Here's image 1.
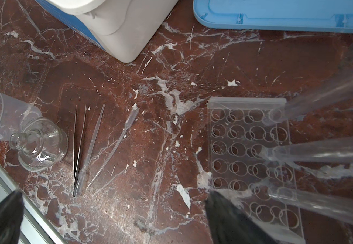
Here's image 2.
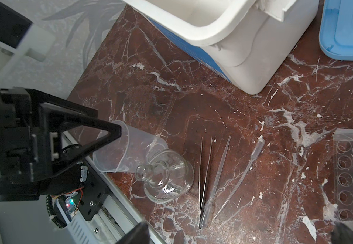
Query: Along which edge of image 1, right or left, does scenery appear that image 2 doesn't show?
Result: right
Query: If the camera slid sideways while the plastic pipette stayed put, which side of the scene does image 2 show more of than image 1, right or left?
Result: left
